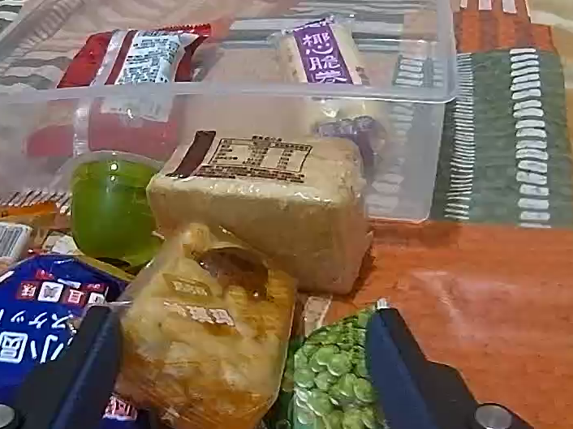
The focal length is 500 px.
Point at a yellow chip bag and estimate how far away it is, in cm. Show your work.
Pixel: (207, 350)
Endpoints: (130, 286), (280, 381)
Apparent size = sqrt((280 - 130)^2 + (381 - 286)^2) = 178 px
Real size: about 4.9 cm
Depth = focal length * real size / apparent size = 500 * 4.9 / 178 = 13.8 cm
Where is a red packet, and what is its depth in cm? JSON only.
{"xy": [134, 58], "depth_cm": 29.6}
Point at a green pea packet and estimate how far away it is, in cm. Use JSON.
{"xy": [335, 391], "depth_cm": 13.9}
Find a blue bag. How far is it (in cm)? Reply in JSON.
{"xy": [12, 350], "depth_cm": 13.7}
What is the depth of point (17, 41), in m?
0.283
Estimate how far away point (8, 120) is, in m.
0.228
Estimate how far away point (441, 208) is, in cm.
21.1
